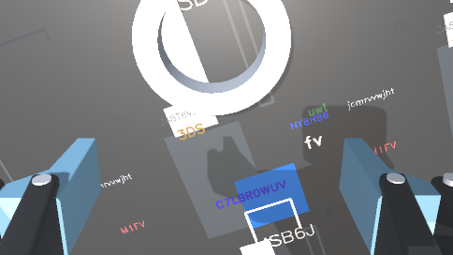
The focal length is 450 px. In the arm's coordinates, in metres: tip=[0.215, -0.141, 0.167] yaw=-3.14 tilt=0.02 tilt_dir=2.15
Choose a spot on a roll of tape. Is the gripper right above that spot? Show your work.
Roll of tape: at (197, 90)
Where the gripper would land: (219, 31)
Error right in the picture ≈ -0.016 m
Error up in the picture ≈ -0.040 m
Picture right, in the arm's axes = (cos(yaw), sin(yaw)) = (cos(-3.14), sin(-3.14)) = (-1.000, -0.002)
Picture up, in the arm's axes = (-sin(yaw), cos(yaw)) = (0.002, -1.000)
Move = error right × picture right + error up × picture up = -0.016 × (-1.000, -0.002) + (-0.040) × (0.002, -1.000) = (0.016, 0.040) m
New position = tip + move = (0.215, -0.141) + (0.016, 0.040) = (0.231, -0.101) m
Distance to move = √(0.016² + 0.040²) = 0.043 m
Lined up (within 0.02 m)? 0.043 ≥ 0.02, so no
